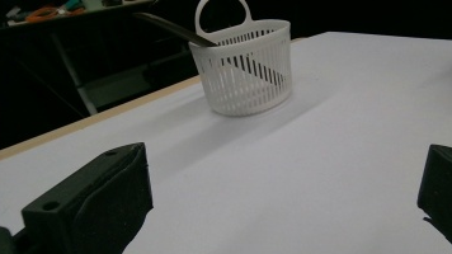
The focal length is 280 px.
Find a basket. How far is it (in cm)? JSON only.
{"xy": [244, 66], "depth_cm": 32.6}
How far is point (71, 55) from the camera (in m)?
1.373
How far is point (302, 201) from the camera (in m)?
0.231
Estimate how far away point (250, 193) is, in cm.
24.6
